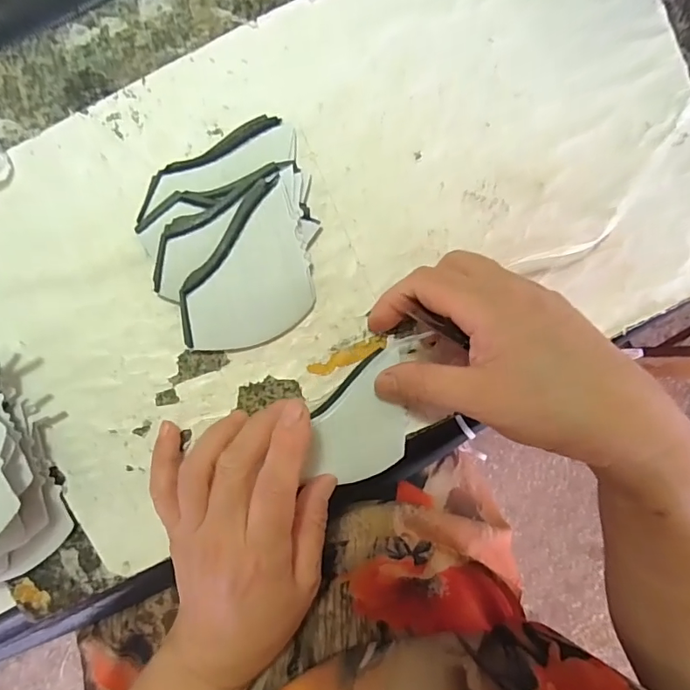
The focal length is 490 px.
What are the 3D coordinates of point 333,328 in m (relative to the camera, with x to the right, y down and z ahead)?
(-0.009, -0.008, 0.296)

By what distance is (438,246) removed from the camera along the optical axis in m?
0.305

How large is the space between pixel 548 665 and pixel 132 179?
36.7 cm

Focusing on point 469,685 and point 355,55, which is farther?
point 355,55

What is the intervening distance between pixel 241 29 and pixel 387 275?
16.1 cm

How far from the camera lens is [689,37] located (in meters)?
0.331

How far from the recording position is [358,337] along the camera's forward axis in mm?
298

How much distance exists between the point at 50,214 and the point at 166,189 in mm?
69

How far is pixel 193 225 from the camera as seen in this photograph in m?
0.270

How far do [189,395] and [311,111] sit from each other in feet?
0.588

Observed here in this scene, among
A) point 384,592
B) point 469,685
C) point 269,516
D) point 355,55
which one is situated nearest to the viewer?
point 269,516

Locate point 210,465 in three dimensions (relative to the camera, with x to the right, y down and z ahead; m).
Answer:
(-0.072, 0.065, 0.249)

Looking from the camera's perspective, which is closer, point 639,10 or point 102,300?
point 102,300

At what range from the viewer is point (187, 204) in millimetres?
271

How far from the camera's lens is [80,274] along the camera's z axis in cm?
27.6

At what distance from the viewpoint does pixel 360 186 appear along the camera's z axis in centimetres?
29.9

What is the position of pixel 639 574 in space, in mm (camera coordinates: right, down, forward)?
(150, 119, 255)

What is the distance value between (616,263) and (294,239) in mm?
200

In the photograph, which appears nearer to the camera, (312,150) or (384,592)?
(312,150)

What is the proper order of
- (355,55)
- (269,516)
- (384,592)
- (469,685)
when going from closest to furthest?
(269,516)
(469,685)
(355,55)
(384,592)

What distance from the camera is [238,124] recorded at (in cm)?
29.0

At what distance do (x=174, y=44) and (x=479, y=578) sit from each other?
412 millimetres

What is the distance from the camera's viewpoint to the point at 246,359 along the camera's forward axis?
0.287 meters
